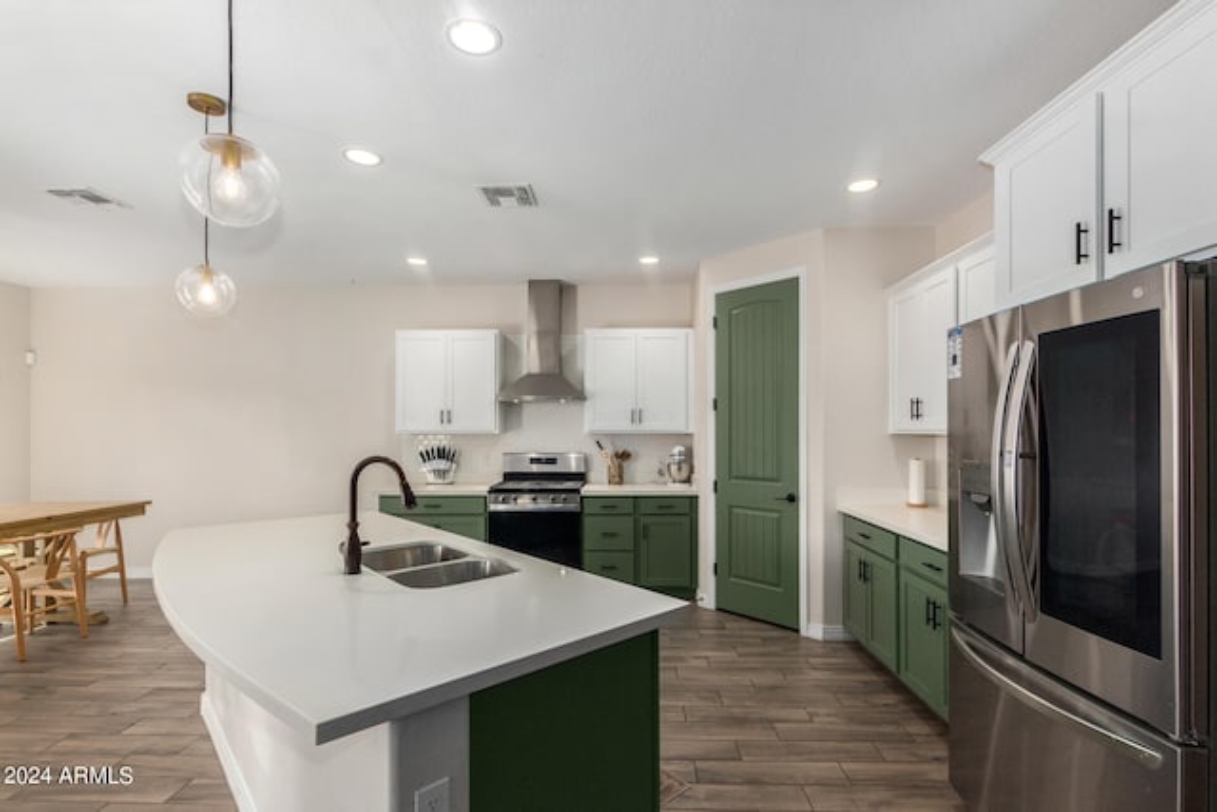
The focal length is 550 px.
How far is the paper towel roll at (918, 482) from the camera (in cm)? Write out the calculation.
Edges: (917, 458), (916, 507)
Physical size ≈ 29.4 cm
Apparent size = √((917 − 916)² + (507 − 458)²) = 49 px
Depth = focal length × physical size ÷ apparent size = 550 × 29.4 ÷ 49 = 330.0 cm
